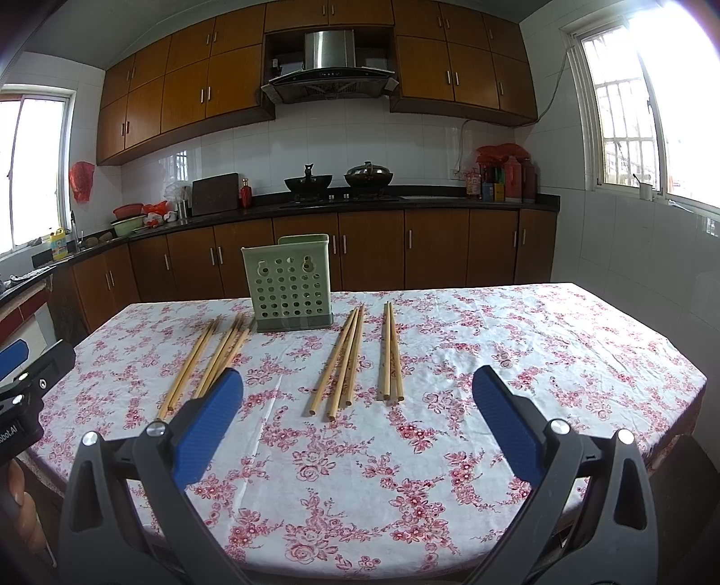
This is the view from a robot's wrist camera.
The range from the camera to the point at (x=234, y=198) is 185 centimetres.
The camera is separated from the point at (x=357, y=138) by 183 centimetres.
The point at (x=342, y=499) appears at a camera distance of 17 centimetres.
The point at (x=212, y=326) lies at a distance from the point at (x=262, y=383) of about 21 centimetres.
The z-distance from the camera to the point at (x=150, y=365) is 33 centimetres.
